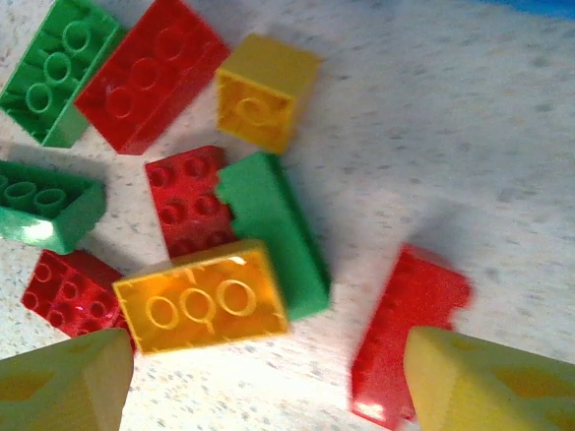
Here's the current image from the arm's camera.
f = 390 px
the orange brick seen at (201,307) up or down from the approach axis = down
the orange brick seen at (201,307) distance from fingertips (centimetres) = 5.2
